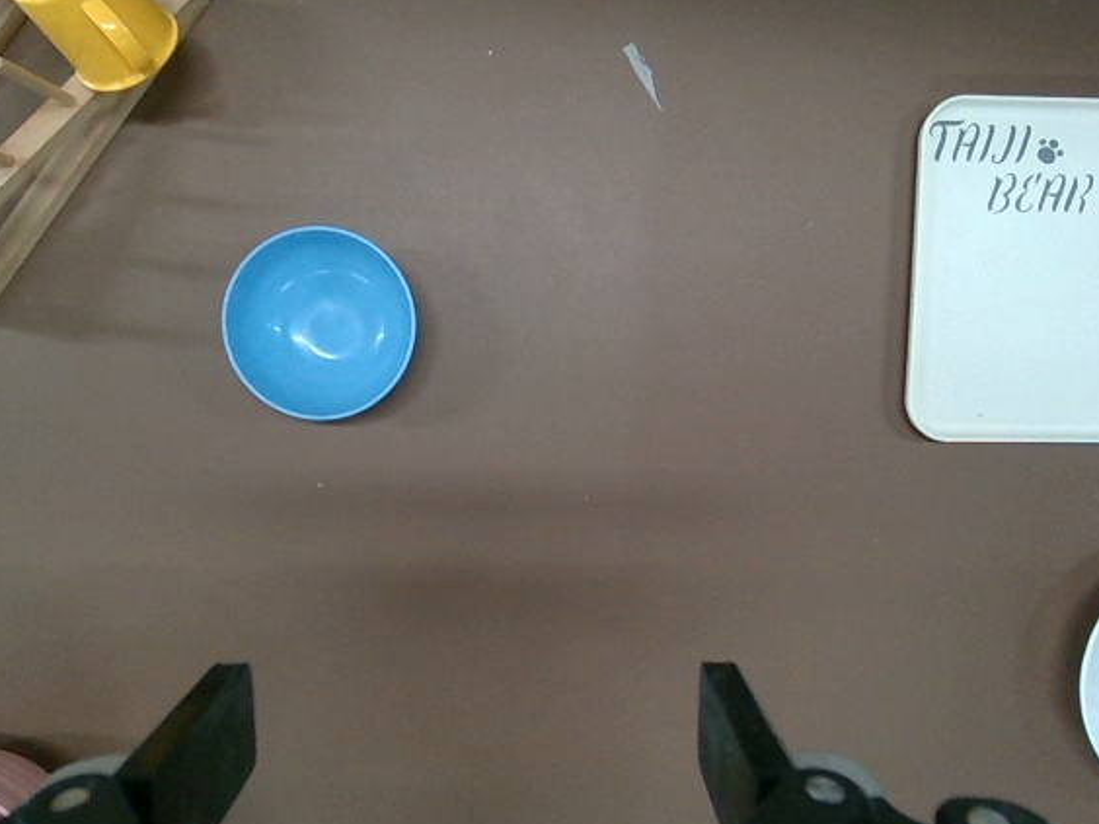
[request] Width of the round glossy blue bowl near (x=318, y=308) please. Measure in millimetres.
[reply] 135
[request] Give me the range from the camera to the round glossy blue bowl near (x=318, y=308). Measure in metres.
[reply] 0.560
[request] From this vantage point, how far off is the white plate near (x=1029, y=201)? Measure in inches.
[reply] 22.8
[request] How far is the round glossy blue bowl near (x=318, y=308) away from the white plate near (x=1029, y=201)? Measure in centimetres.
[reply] 55.1
